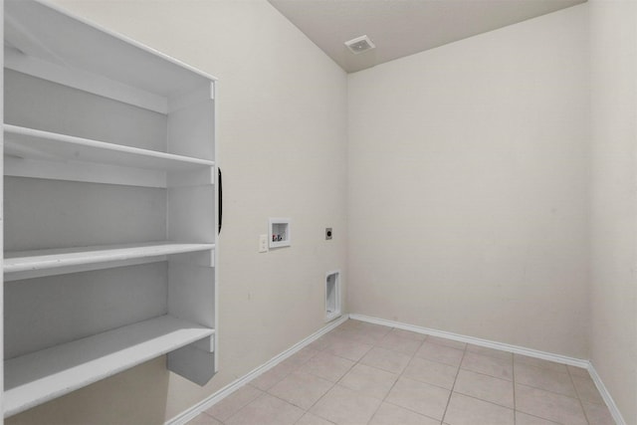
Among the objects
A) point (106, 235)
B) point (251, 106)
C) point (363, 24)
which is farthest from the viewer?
point (363, 24)

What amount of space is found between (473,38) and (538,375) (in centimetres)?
264

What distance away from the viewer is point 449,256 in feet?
8.72

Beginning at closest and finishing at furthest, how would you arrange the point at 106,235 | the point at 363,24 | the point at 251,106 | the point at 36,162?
the point at 36,162
the point at 106,235
the point at 251,106
the point at 363,24

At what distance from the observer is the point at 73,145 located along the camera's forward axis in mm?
936

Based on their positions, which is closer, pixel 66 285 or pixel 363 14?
pixel 66 285

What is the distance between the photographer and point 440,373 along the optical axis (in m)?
2.09

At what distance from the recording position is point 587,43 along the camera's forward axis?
7.11 feet

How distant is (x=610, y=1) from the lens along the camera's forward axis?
1739 millimetres

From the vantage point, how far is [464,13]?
226cm

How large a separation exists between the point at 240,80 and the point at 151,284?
1.31 metres

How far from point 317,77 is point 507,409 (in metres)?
2.75

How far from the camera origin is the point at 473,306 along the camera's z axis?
8.42 feet

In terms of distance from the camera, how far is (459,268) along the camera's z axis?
262 cm

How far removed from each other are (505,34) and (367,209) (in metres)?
1.84

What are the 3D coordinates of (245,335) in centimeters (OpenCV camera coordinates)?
(-48, 80, 197)

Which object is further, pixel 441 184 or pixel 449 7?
pixel 441 184

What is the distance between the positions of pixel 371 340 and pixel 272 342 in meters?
0.92

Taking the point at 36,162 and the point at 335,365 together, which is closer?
the point at 36,162

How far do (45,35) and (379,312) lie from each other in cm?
295

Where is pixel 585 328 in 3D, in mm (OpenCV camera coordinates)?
(1923, 838, 2178)

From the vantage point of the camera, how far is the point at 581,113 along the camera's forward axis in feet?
7.16

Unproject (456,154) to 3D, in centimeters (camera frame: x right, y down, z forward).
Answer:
(120, -50, 263)
